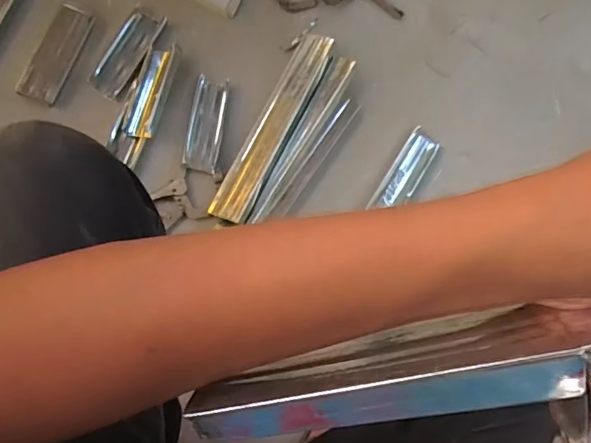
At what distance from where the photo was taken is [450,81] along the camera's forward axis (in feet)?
2.492

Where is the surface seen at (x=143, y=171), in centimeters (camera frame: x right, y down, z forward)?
(-20.5, -6.7, 63.7)

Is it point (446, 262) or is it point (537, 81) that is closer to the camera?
point (446, 262)

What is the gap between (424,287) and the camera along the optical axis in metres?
0.153

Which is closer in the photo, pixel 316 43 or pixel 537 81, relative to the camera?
pixel 316 43

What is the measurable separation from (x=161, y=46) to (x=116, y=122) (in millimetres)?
130

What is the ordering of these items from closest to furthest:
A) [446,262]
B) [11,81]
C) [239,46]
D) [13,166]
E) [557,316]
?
[446,262]
[557,316]
[13,166]
[11,81]
[239,46]

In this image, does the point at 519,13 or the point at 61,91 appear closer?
the point at 61,91

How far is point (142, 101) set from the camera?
25.51 inches

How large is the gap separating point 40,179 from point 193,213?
0.416 m

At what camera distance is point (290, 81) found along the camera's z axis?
2.294ft

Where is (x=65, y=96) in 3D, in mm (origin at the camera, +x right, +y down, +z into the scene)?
(-311, -168, 631)

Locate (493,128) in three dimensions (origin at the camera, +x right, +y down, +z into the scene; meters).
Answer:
(0.302, -0.143, 0.763)

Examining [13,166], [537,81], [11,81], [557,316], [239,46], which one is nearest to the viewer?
[557,316]

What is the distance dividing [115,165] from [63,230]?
0.051 m

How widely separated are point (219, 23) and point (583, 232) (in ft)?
2.168

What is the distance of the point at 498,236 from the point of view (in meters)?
0.145

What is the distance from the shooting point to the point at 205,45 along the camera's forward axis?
69.0 centimetres

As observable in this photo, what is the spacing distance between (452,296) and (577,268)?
0.034 metres

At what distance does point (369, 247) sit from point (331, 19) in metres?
0.661

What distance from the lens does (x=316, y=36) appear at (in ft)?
2.343

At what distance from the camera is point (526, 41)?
80.5 centimetres

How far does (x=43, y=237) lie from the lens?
233 millimetres
